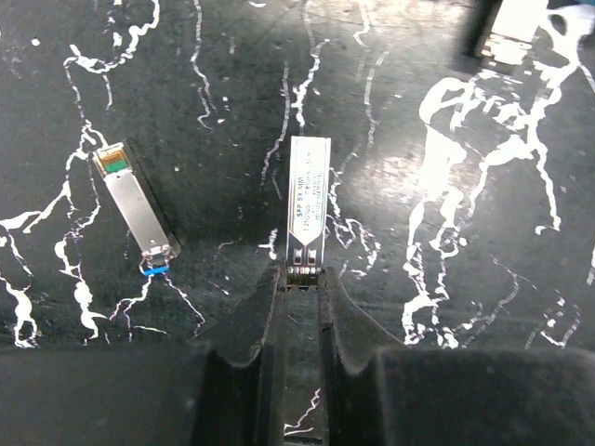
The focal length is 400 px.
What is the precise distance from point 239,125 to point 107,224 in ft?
0.261

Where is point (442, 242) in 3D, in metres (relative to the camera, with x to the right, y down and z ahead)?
(0.069, 0.010, 0.189)

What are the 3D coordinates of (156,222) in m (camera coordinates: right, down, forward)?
(-0.062, 0.000, 0.179)

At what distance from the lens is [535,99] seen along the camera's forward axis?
162 mm

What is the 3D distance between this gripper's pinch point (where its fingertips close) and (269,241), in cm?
4.6

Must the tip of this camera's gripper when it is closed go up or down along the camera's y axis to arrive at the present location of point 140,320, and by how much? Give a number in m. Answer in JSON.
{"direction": "down", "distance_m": 0.032}

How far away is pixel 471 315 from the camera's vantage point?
0.677 feet

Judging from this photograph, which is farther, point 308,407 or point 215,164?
point 308,407

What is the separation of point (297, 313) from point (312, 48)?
0.126 meters

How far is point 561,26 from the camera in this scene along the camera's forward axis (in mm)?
150

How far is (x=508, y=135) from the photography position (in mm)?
168

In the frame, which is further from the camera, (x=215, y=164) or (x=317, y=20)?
(x=215, y=164)

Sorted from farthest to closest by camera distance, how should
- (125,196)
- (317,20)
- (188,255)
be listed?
(188,255) > (125,196) > (317,20)

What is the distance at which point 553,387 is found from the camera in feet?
0.102

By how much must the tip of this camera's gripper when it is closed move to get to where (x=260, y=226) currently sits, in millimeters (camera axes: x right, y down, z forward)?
(-19, -18, 39)

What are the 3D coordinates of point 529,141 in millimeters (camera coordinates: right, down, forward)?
(99, -35, 169)

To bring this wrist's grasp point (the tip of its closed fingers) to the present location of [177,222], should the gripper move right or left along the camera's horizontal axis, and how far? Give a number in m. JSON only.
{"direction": "left", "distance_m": 0.058}

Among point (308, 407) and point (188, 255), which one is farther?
point (308, 407)

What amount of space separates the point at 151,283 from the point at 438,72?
0.164m

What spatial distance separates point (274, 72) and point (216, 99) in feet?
0.087

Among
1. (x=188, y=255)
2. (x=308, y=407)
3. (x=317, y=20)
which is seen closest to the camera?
(x=317, y=20)

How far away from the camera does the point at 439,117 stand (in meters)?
0.166

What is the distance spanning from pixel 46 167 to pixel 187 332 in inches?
4.10

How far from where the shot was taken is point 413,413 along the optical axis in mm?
32

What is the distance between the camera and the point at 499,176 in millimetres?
175

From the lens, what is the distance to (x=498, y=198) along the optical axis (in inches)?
7.07

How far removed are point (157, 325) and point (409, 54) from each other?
0.585ft
